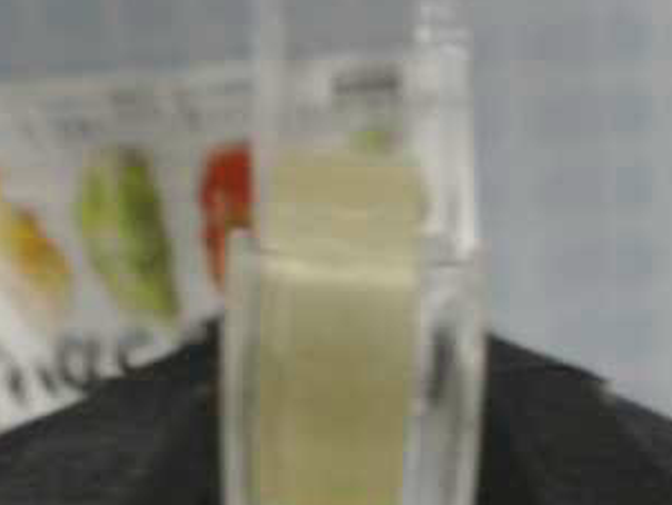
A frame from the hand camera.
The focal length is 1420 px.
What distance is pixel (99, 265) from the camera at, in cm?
19.6 cm

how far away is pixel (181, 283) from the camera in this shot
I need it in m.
0.196 m

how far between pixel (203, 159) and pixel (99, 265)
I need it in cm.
2.1 cm

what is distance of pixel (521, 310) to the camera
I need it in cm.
20.0 cm

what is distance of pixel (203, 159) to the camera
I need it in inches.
7.7 in

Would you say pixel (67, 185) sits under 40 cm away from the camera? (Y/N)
Y

